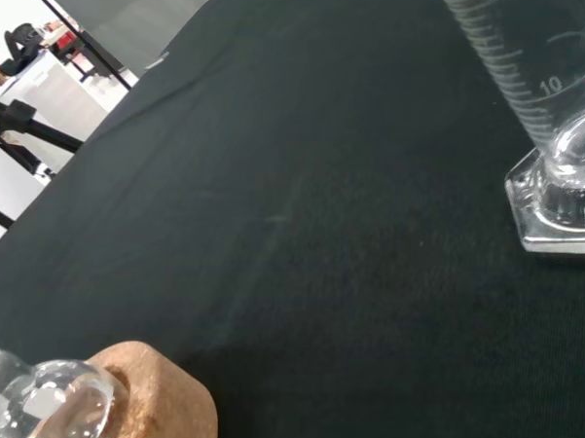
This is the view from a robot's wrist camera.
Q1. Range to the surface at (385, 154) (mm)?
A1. 264

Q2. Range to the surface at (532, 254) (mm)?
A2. 172

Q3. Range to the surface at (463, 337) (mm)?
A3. 168

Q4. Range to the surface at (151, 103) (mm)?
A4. 661

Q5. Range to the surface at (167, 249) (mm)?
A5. 347

